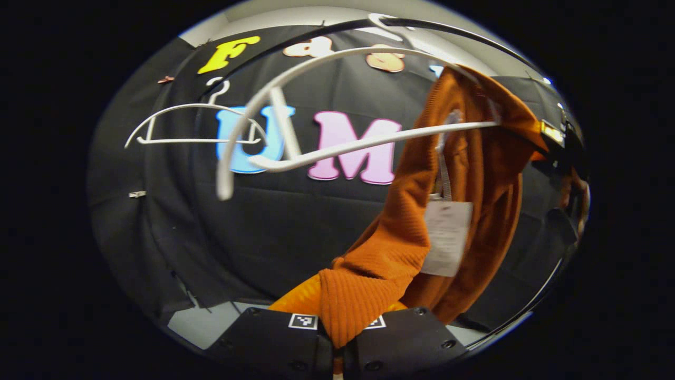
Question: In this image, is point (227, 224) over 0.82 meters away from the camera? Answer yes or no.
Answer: no

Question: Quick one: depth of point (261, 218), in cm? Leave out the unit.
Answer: 63.5

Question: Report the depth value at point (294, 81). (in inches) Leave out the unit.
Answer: 20.8

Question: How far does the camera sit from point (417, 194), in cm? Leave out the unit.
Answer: 10.6

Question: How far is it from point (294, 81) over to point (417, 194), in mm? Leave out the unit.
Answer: 707

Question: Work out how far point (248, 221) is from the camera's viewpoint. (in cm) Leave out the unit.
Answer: 63.0

